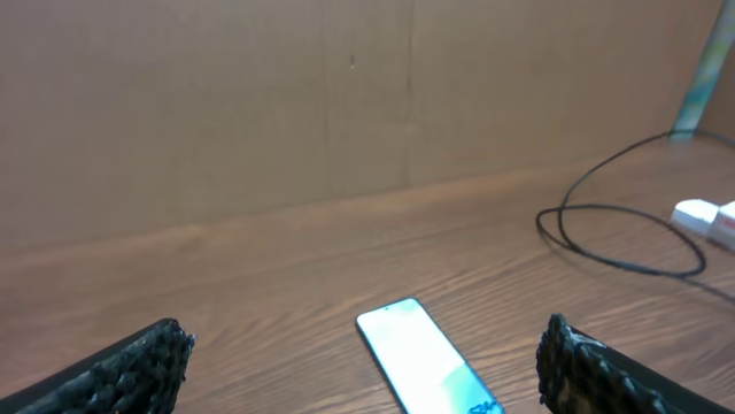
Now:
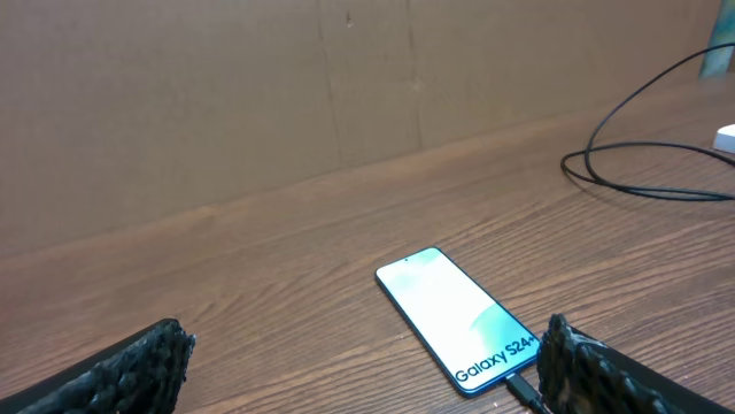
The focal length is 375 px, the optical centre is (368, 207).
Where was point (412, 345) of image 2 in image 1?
[386, 398]
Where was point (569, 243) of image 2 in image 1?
[535, 305]
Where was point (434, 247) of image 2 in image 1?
[413, 298]
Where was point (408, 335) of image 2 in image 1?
[382, 387]
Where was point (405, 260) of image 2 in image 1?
[386, 309]
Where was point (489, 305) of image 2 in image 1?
[458, 365]
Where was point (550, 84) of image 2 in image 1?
[534, 136]
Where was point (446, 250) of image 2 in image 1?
[423, 301]
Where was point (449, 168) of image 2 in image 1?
[433, 211]
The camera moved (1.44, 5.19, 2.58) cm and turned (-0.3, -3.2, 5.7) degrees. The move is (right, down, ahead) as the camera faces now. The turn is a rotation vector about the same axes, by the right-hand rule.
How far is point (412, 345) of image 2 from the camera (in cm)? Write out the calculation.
In image 1: (386, 398)
Lens distortion: small
With the camera's turn undone = (386, 398) rotated by (0.3, 3.2, -5.7) degrees = (426, 393)
Disparity in y = 393 - 345 = 48 px
Pixels from centre = 393 - 207 = 186 px
Depth = (focal length * move down - pixels from centre * move ahead) / disparity = (375 * 5.19 - 186 * 2.58) / 48 = (1946.25 - 479.88) / 48 = 1466.37 / 48 = 30.5 cm
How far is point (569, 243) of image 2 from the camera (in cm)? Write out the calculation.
In image 1: (535, 305)
Lens distortion: small
With the camera's turn undone = (535, 305) rotated by (0.3, 3.2, -5.7) degrees = (570, 287)
Disparity in y = 287 - 243 = 44 px
Pixels from centre = 287 - 207 = 80 px
Depth = (focal length * move down - pixels from centre * move ahead) / disparity = (375 * 5.19 - 80 * 2.58) / 44 = (1946.25 - 206.4) / 44 = 1739.85 / 44 = 39.5 cm
